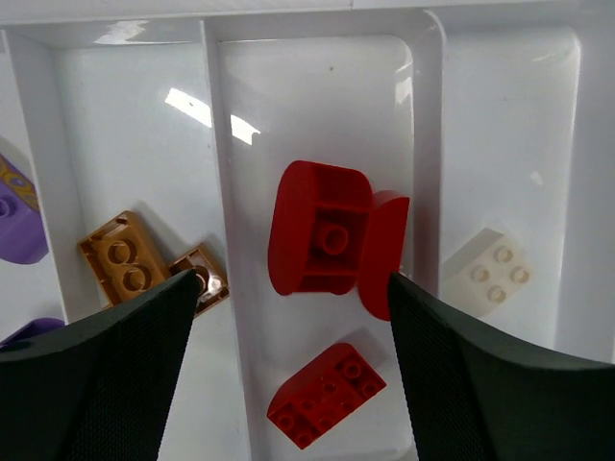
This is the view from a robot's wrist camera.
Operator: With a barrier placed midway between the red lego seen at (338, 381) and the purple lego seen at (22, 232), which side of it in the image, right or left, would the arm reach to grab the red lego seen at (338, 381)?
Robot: right
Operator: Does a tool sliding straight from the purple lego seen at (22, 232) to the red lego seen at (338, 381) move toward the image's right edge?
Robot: yes
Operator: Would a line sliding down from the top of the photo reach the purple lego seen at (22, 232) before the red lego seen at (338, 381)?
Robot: yes
